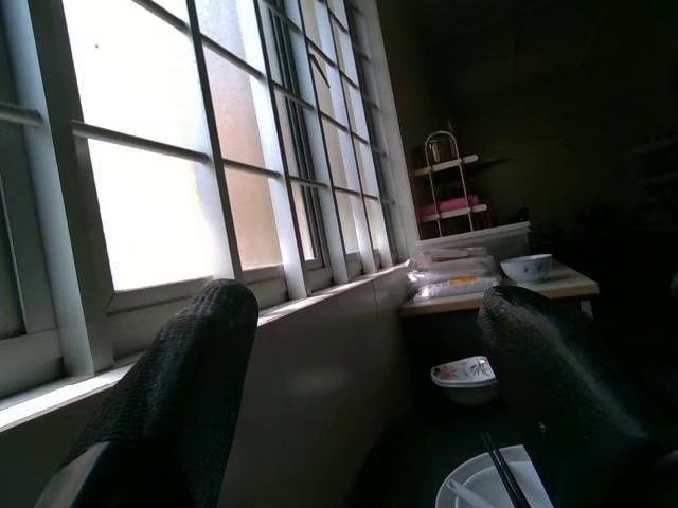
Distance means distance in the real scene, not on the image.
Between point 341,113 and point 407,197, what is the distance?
1.342 feet

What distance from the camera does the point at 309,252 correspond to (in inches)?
34.19

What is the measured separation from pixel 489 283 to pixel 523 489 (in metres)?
0.589

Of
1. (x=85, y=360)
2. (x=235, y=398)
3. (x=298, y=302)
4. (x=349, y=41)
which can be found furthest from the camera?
(x=349, y=41)

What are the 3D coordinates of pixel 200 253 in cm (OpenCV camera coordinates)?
(-18.4, 0.3, 54.7)

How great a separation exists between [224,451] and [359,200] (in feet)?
3.322

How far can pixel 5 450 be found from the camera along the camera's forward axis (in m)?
0.225

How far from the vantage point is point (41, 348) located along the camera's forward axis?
13.04 inches

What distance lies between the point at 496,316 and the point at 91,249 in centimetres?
35.9

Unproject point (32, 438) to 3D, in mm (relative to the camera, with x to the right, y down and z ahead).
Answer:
(-174, 104, 237)

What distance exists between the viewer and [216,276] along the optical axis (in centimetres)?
53.8

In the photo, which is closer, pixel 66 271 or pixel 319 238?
pixel 66 271

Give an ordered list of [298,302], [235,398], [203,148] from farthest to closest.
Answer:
[298,302] → [203,148] → [235,398]

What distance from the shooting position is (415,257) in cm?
108.3

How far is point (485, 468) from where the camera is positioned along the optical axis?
1.591ft

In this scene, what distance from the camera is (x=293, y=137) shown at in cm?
86.5

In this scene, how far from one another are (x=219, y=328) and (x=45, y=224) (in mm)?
344

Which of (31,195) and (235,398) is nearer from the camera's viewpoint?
(235,398)

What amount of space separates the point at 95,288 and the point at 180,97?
0.306m

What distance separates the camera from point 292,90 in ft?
2.895

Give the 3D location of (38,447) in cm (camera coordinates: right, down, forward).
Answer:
(-17.2, 11.0, 23.9)

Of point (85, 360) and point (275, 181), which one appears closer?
point (85, 360)

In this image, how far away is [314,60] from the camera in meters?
0.977
